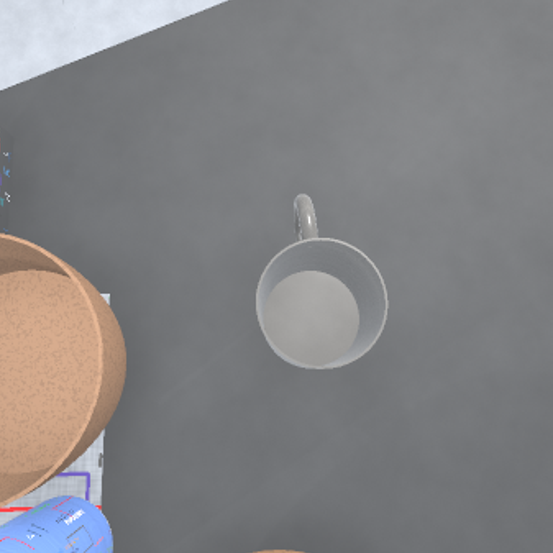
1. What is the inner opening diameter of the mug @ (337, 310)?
3 inches
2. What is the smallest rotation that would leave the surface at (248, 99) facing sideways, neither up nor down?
90°
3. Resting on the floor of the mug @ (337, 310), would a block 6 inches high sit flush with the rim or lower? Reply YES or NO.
NO
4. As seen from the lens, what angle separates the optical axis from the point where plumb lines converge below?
11°
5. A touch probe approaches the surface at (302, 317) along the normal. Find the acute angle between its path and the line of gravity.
0°
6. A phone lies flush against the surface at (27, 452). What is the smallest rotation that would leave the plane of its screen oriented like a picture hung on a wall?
90°
